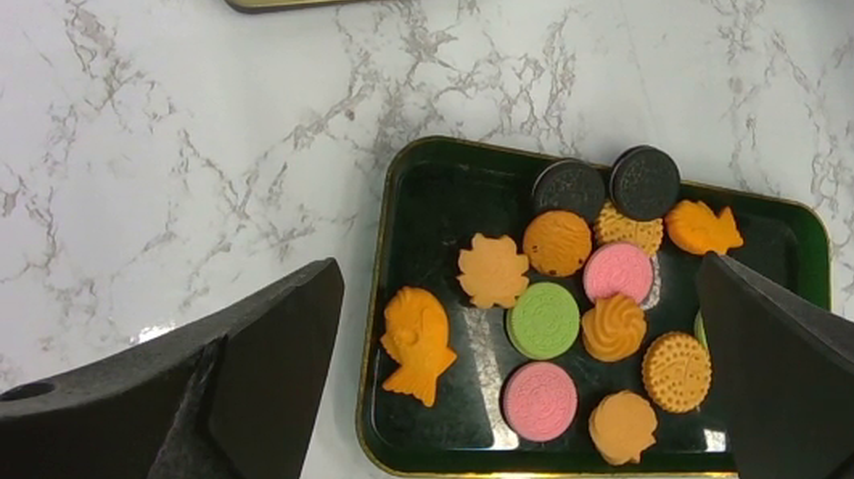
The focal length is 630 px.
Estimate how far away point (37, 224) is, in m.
0.300
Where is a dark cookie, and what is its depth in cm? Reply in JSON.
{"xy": [645, 176], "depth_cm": 38.6}
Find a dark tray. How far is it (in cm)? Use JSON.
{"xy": [452, 188], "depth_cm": 37.5}
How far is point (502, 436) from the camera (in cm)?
36.1
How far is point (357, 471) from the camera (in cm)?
33.3
